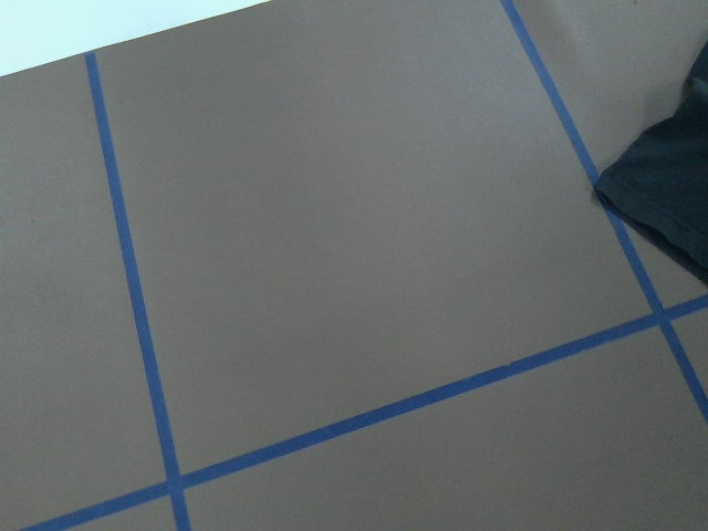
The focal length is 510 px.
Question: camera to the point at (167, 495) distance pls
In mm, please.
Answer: 386

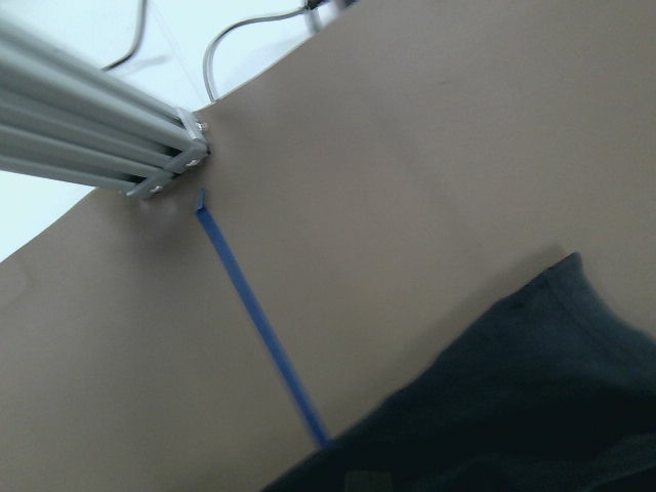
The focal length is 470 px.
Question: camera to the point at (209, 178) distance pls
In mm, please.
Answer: 339

